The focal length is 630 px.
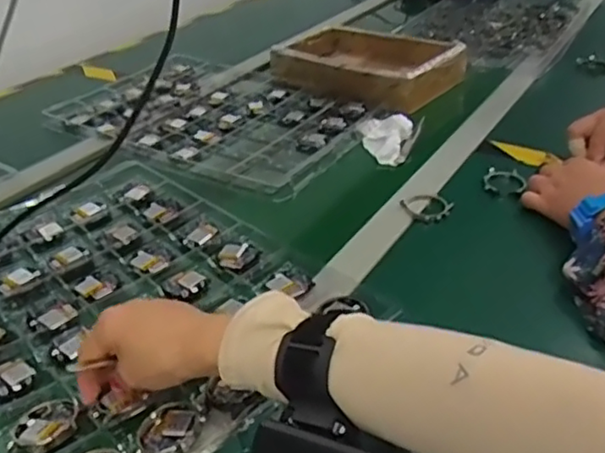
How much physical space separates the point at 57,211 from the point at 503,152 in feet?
1.802

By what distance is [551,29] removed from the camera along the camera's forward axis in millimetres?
1160

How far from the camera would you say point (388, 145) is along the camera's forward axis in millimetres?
812

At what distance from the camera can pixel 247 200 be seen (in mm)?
746

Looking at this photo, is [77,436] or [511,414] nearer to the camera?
[511,414]

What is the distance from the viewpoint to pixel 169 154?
0.837 meters

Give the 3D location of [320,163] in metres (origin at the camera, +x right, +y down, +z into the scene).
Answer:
(0.022, -0.079, 0.784)

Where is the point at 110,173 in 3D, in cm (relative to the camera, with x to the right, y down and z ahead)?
(-23.5, -6.5, 77.0)

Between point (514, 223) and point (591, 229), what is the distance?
4.22 inches

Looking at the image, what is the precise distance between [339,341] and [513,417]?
0.329 ft

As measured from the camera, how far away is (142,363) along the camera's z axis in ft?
1.347

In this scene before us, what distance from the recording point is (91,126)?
0.917 meters

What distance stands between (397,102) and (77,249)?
1.665ft

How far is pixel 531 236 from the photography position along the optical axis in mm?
661

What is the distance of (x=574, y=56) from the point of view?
1047mm

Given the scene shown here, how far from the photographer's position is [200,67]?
1.092m

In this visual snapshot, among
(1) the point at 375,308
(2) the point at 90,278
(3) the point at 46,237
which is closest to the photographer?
(1) the point at 375,308

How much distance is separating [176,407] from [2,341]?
7.37 inches

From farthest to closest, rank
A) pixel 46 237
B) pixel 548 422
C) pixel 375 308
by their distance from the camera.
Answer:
pixel 46 237 > pixel 375 308 > pixel 548 422

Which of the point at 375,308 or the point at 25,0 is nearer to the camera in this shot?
the point at 375,308

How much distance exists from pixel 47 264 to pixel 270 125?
386 mm

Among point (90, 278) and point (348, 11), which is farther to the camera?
point (348, 11)

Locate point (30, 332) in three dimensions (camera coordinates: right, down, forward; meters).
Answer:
(-0.235, 0.092, 0.543)
